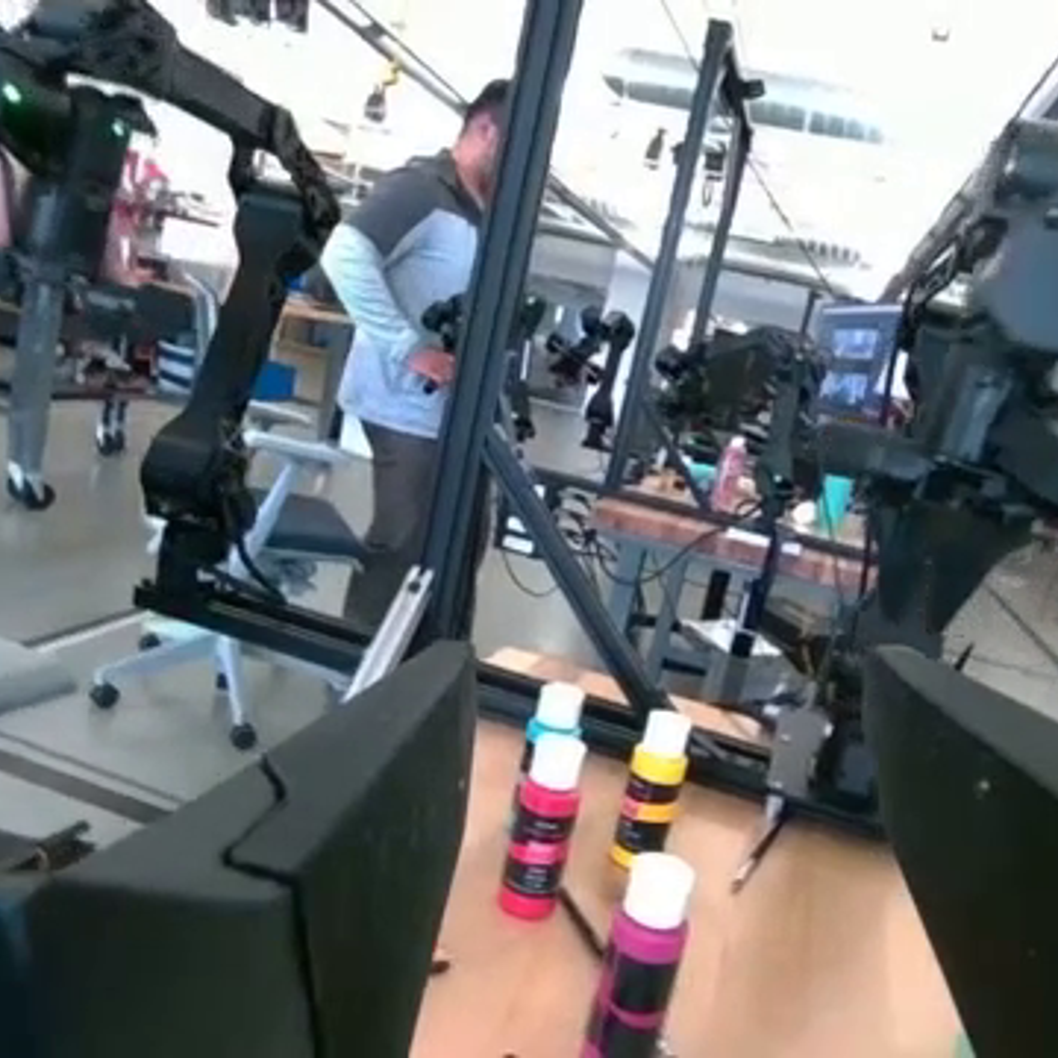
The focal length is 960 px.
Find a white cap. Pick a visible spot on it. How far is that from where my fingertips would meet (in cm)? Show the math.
Where the fingertips would meet: pixel (685, 685), depth: about 10.9 cm
White cap: pixel (659, 891), depth: about 40.8 cm
Forward = object depth - fingertip depth = 40.8 - 10.9 = 29.9 cm
Right of the fingertips: about 1.8 cm
Down from the fingertips: about 14.0 cm
Distance = sqrt(forward^2 + right^2 + down^2) = sqrt(29.9^2 + 1.8^2 + 14.0^2) = 33.1 cm
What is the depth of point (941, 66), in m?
4.374
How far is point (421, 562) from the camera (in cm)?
79.4
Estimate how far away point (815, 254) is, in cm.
487.9
